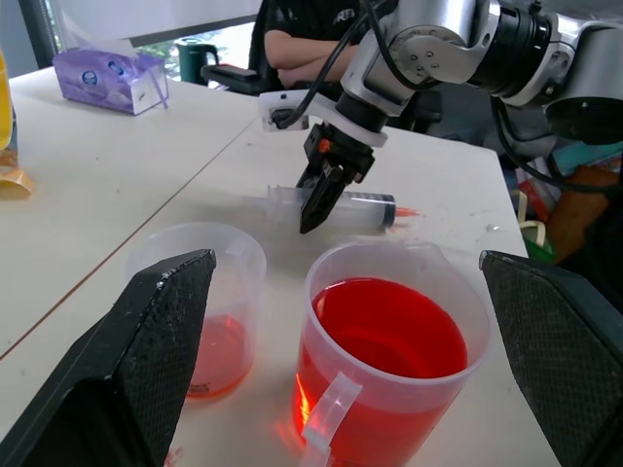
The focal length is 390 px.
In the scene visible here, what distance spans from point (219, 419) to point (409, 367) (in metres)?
0.118

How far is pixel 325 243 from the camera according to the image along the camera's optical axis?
1.247 feet

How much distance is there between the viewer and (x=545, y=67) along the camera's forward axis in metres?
0.273

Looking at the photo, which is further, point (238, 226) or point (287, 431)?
point (238, 226)

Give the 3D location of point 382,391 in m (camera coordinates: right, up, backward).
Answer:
(0.030, -0.064, -0.158)

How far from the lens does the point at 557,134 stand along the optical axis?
0.997 feet

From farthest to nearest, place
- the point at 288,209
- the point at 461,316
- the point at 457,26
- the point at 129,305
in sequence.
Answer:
the point at 288,209
the point at 457,26
the point at 461,316
the point at 129,305

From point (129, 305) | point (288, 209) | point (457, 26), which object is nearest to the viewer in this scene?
point (129, 305)

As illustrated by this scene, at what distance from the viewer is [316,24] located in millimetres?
1060

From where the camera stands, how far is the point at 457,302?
0.693ft

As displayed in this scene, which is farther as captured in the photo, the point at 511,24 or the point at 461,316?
the point at 511,24

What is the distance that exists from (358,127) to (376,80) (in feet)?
0.136

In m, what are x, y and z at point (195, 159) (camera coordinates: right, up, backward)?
(-0.143, 0.097, -0.486)

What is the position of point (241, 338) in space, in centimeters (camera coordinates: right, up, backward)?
(-3.9, -6.0, -22.7)

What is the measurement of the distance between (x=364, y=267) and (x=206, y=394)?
0.409ft

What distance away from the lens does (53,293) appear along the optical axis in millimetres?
290

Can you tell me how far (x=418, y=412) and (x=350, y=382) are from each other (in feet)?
0.115

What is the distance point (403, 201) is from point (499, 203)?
13.9 cm

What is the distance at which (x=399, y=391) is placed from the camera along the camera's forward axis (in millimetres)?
156

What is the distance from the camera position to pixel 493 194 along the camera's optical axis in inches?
20.62

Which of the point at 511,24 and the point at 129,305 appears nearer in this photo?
the point at 129,305

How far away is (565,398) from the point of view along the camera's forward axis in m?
0.069

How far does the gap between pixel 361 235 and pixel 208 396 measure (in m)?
0.223
